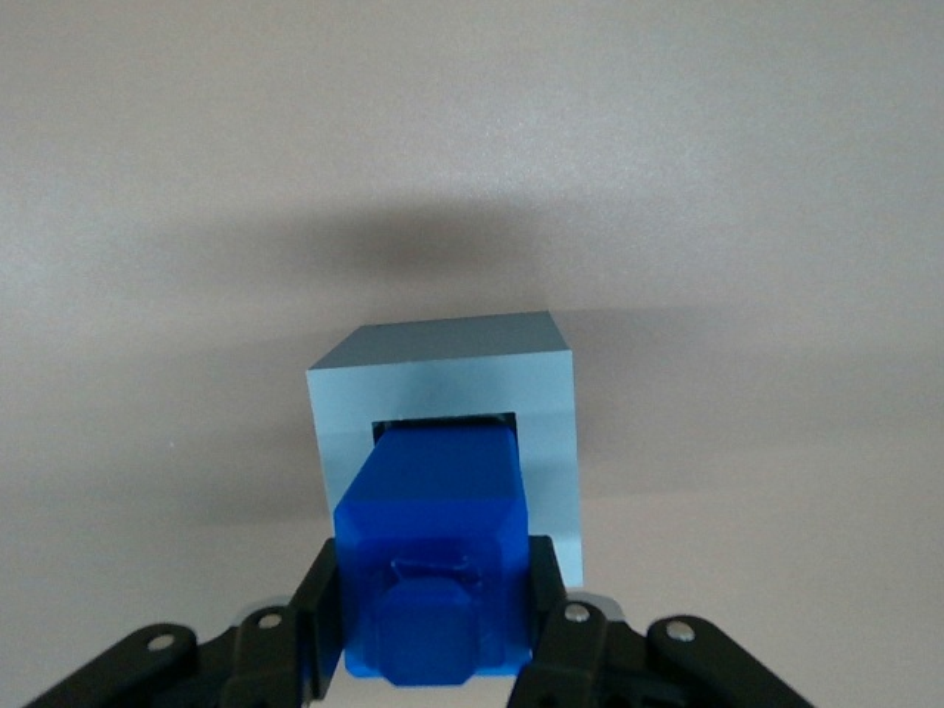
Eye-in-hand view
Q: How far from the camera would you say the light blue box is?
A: About 189 millimetres
